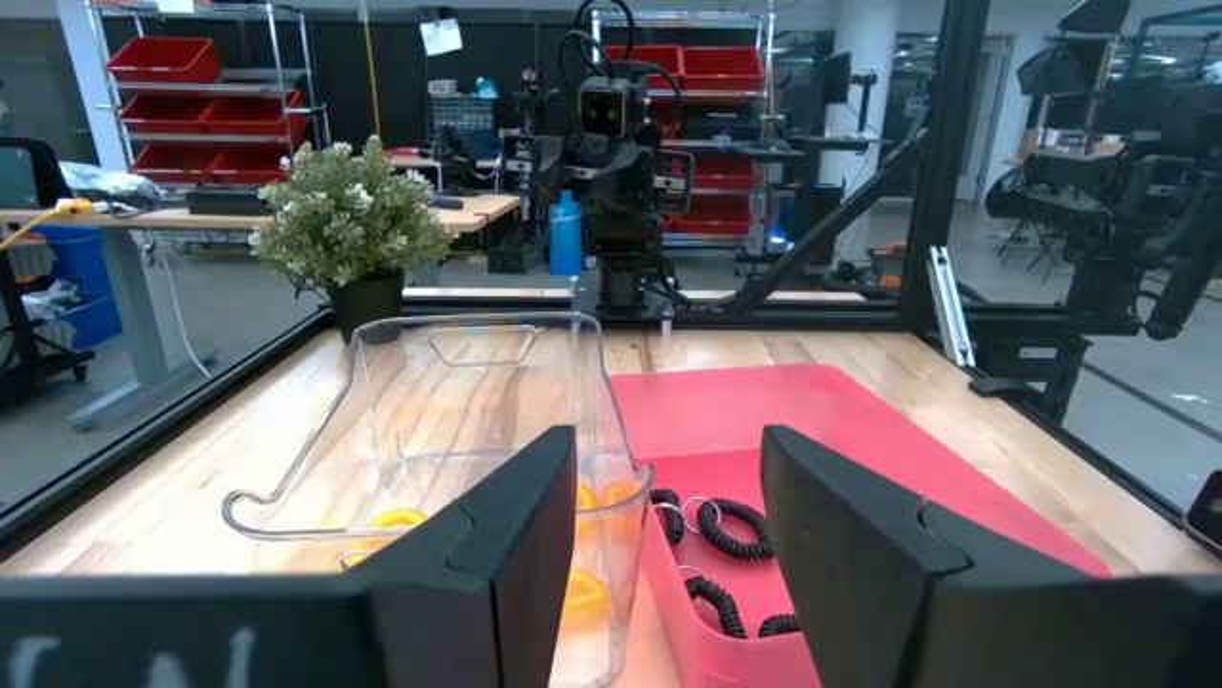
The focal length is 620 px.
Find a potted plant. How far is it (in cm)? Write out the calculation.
Location: (354, 230)
Endpoints: (295, 284), (398, 176)
Size in the image = √((398 - 295)² + (284 - 176)²) = 149 px
True size ≈ 15.6 cm
Distance from the camera = focal length × true size / size in the image = 620 × 15.6 / 149 = 64.9 cm
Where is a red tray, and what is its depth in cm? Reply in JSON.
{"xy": [159, 58], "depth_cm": 353.2}
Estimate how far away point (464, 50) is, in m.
3.69
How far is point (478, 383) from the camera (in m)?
0.60
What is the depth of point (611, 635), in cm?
31.4
